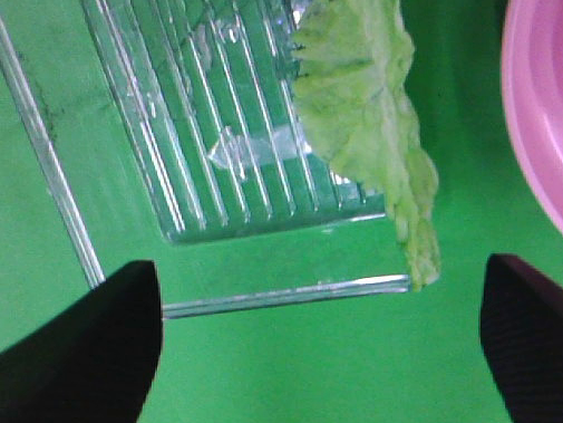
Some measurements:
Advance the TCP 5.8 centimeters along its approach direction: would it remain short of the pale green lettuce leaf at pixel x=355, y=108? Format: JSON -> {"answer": true}
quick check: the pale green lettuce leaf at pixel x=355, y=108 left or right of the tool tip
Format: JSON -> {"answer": "right"}
